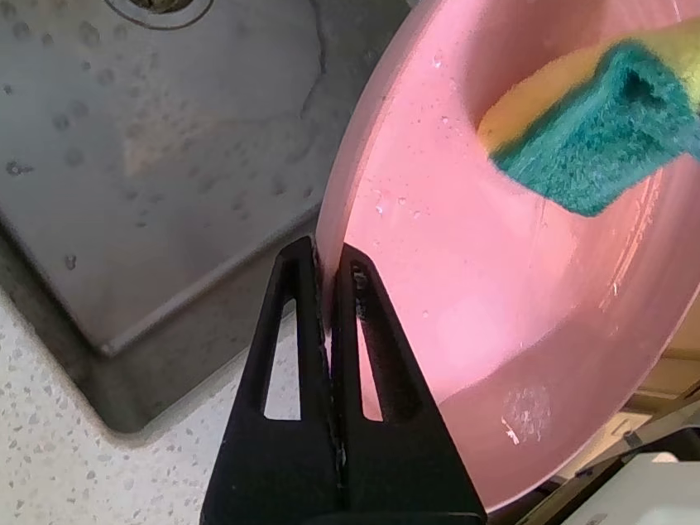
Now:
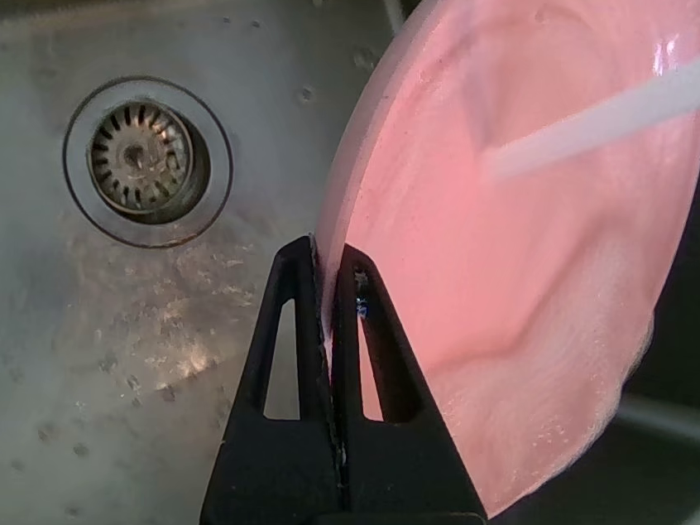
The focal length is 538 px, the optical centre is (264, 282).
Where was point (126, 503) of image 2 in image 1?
[187, 228]
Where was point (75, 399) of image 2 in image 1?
[130, 152]
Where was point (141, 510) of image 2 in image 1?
[199, 233]
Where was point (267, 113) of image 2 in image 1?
out of view
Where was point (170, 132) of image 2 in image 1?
out of view
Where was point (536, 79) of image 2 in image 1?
out of view
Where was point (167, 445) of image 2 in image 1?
[207, 183]
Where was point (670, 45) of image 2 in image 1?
out of view
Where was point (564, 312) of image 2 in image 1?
out of view
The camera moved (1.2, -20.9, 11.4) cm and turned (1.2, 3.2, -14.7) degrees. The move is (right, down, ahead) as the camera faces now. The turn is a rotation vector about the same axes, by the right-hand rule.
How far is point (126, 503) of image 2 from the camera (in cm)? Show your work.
Match in image 1: (187, 228)
Lens distortion: small
With the camera's turn undone = (187, 228) rotated by (-1.2, -3.2, 14.7) degrees = (172, 217)
Disparity in y = 217 - 503 = -286 px
Pixels from centre = 217 - 282 = -65 px
Depth = (focal length * move down - pixels from centre * move ahead) / disparity = (538 * (-20.9) - (-65) * 11.4) / (-286) = (-11244.2 - (-741)) / (-286) = -10503.2 / (-286) = 36.7 cm
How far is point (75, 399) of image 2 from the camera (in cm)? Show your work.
Match in image 1: (130, 152)
Lens distortion: small
With the camera's turn undone = (130, 152) rotated by (-1.2, -3.2, 14.7) degrees = (135, 128)
Disparity in y = 128 - 399 = -271 px
Pixels from centre = 128 - 282 = -154 px
Depth = (focal length * move down - pixels from centre * move ahead) / disparity = (538 * (-20.9) - (-154) * 11.4) / (-271) = (-11244.2 - (-1755.6)) / (-271) = -9488.6 / (-271) = 35.0 cm
